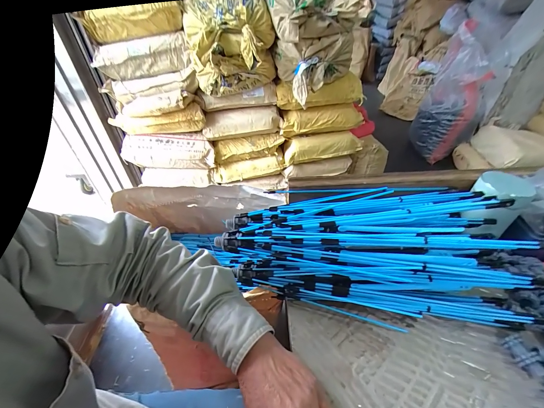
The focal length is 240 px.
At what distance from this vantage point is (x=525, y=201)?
0.331m

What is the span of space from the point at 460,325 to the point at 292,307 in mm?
210

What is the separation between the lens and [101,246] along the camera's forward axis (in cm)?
25.2

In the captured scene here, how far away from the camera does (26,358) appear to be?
185mm

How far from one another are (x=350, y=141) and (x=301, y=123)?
31.6cm

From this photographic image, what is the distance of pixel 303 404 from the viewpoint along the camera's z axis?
219 mm

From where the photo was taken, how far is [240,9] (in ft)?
2.881

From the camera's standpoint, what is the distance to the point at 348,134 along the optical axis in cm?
133.6

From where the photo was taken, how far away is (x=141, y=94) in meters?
1.076

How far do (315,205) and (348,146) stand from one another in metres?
1.129

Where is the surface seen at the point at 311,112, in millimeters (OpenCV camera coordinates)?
(203, -475, 1254)

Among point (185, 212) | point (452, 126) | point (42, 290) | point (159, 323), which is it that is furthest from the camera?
point (452, 126)

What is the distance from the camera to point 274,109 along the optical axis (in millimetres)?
1223

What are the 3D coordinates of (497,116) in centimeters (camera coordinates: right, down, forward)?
(161.5, -62.4, 172.5)

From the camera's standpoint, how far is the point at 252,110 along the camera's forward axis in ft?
3.949

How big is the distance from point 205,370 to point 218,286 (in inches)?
22.16

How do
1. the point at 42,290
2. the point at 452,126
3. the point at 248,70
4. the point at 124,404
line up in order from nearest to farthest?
the point at 42,290 → the point at 124,404 → the point at 248,70 → the point at 452,126

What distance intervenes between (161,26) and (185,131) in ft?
1.376

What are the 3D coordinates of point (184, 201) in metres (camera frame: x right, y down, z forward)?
(-0.240, -0.007, 0.660)

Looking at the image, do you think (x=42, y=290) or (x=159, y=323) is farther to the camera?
(x=159, y=323)

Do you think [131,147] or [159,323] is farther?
[131,147]

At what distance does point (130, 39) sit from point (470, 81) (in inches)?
81.96

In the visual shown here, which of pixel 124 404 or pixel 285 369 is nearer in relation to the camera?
pixel 285 369
